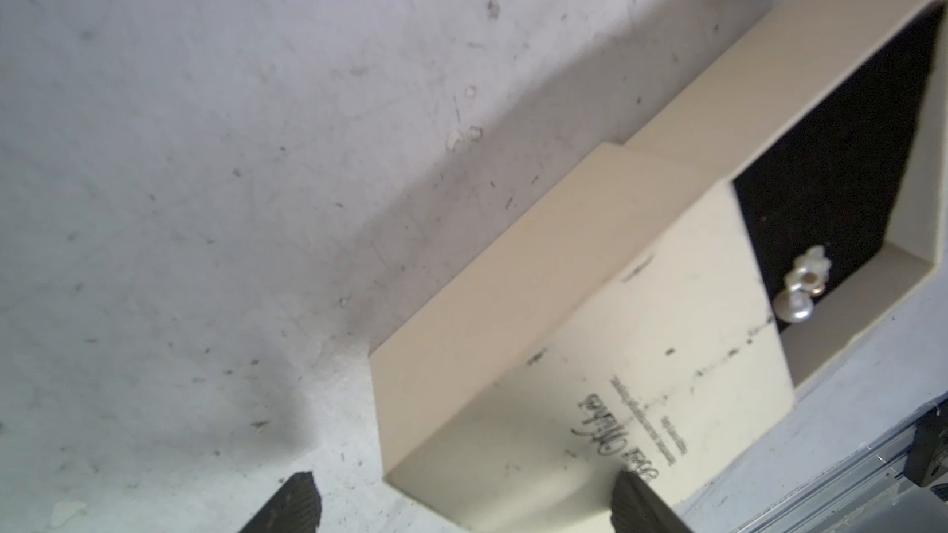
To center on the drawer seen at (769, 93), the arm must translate right.
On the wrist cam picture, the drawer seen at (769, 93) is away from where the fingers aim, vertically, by 8.3cm up.
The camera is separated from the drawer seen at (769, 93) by 7.4cm.
